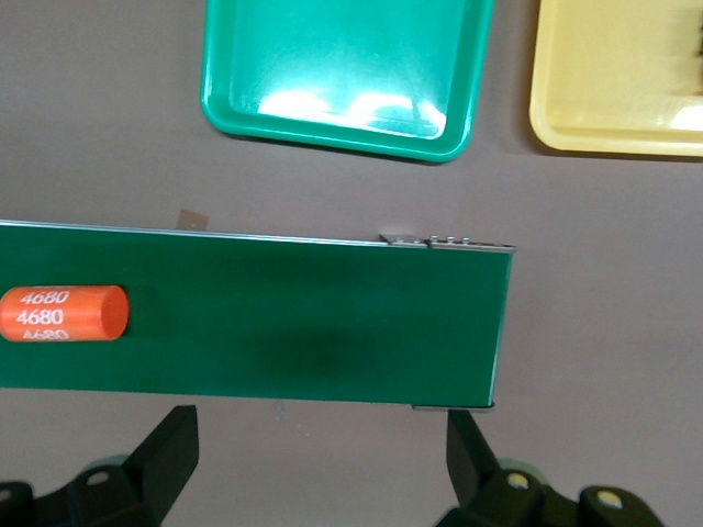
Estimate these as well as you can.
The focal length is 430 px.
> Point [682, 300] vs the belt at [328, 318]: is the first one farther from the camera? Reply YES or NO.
YES
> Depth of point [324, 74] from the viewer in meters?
About 0.406m
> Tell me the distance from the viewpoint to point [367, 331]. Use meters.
About 0.384m
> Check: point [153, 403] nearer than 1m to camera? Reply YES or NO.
YES
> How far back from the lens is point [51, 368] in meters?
About 0.376m
